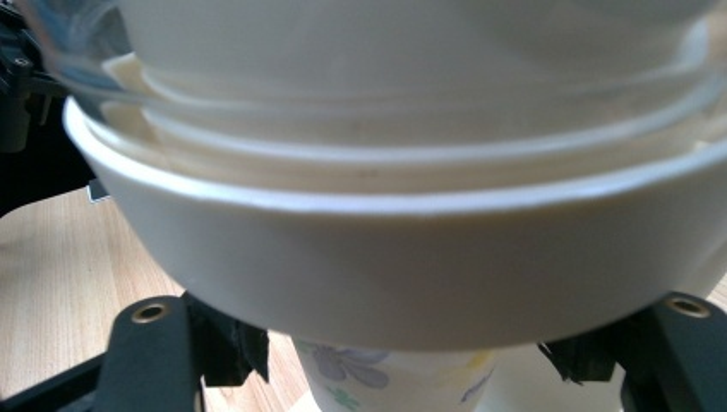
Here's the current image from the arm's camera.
Comparing how far the point at (x=90, y=210) and the point at (x=33, y=332) are from the camera, the farther is the point at (x=90, y=210).
The direct distance between the point at (x=119, y=290) and the point at (x=90, y=210) works out to 13.4 centimeters.
The distance separating the point at (x=71, y=217) and the point at (x=90, y=246) is roughly 6.3 centimeters.
Measured point to point, the point at (x=110, y=229) and the point at (x=33, y=332) are 10.6 centimeters apart.
